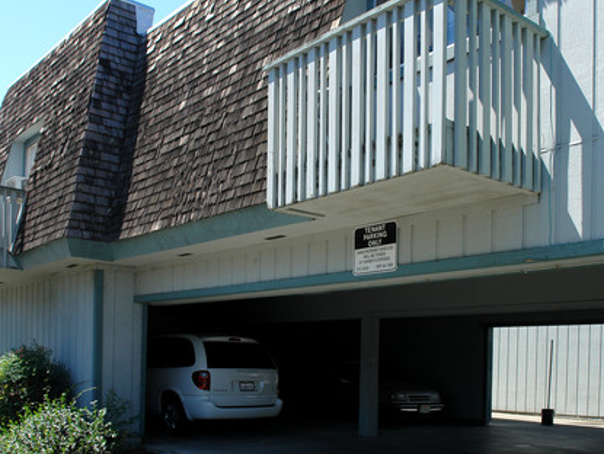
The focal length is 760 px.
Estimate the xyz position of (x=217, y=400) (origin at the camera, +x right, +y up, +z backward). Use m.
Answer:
(-1.42, -2.94, -12.88)

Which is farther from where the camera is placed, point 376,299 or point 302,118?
point 376,299

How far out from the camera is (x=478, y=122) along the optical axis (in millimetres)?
5887

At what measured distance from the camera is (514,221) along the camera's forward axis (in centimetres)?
638

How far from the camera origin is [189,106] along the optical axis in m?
10.4

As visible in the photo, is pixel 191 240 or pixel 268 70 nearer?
pixel 268 70

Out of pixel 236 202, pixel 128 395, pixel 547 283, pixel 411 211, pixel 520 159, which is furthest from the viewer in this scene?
pixel 128 395

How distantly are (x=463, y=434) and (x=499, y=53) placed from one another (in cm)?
1056

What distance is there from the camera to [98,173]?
11.5 m

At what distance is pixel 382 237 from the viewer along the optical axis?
7.71 meters

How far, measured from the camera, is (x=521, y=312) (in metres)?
12.7

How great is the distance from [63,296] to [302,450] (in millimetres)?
4797

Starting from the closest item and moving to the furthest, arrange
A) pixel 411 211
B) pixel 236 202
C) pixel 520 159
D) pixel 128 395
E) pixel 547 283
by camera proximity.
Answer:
pixel 520 159, pixel 411 211, pixel 236 202, pixel 547 283, pixel 128 395

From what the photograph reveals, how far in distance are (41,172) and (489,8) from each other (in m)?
9.11

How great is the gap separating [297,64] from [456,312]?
681 centimetres

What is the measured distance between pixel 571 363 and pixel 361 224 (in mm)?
13339

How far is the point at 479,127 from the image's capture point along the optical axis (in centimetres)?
593

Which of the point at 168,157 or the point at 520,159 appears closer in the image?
the point at 520,159

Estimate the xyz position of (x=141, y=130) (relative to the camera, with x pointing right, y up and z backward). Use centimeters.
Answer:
(-239, 145, -1157)

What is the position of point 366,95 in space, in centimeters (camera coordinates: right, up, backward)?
(54, 111, -643)

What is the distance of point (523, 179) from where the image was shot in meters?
6.11

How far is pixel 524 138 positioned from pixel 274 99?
2.53 metres

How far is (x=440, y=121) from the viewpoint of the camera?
559 cm
